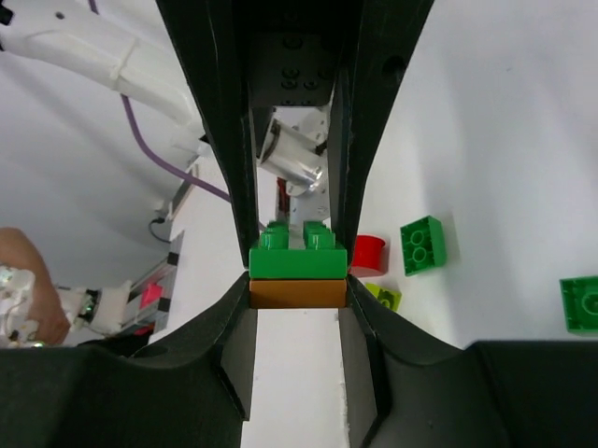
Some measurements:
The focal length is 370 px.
Measured from the camera, pixel <238, 157> is 12.5 centimeters away.
Measured from the camera, pixel <102, 66> is 34.8 centimeters away.
The distance from the camera to pixel <454, 65> is 37.6 centimeters.
Pixel <496, 58> is more remote from the camera than pixel <234, 370> by 25.3 centimeters.
Between pixel <152, 357> and pixel <509, 166>, the one that comes first in depth is pixel <152, 357>.
As the crow flies, pixel <152, 357> to pixel <454, 65> is 40.6 centimeters.
